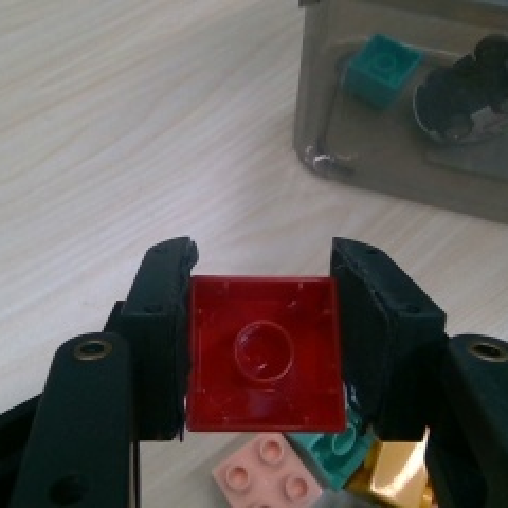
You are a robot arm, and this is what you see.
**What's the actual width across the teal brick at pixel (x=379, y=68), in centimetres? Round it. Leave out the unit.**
3

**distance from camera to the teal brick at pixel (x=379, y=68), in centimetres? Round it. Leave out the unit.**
27

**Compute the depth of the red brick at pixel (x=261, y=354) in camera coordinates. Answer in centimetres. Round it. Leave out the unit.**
9

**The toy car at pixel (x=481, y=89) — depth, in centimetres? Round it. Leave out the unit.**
24

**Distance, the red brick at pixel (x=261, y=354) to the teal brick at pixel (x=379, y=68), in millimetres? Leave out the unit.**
233

